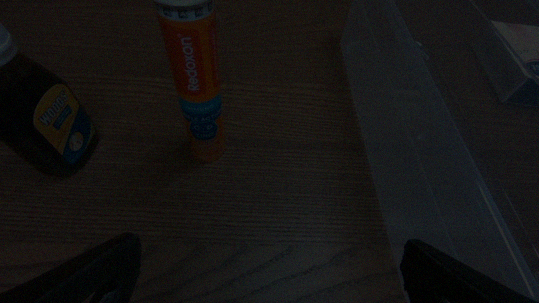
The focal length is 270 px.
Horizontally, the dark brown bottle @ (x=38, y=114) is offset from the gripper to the left.
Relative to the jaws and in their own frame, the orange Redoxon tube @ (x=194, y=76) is 4.1 centimetres to the left, 4.4 centimetres up and 8.1 centimetres forward.
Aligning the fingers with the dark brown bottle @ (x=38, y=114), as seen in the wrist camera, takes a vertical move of 2.2 centimetres up.
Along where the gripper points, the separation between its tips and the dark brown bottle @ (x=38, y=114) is 8.4 centimetres.
